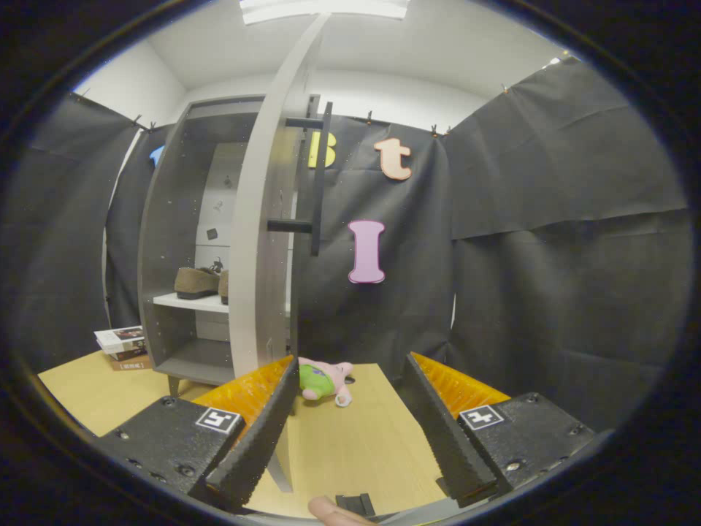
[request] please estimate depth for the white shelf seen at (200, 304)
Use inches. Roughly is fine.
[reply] Around 18 inches
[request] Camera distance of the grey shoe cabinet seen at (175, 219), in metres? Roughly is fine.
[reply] Around 0.54 metres
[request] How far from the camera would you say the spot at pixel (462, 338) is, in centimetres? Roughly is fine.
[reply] Around 95 centimetres
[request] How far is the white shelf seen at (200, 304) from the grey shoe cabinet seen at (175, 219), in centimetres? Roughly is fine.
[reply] Around 31 centimetres
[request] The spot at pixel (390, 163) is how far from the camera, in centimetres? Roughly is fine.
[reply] Around 104 centimetres
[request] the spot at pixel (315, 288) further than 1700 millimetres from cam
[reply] No
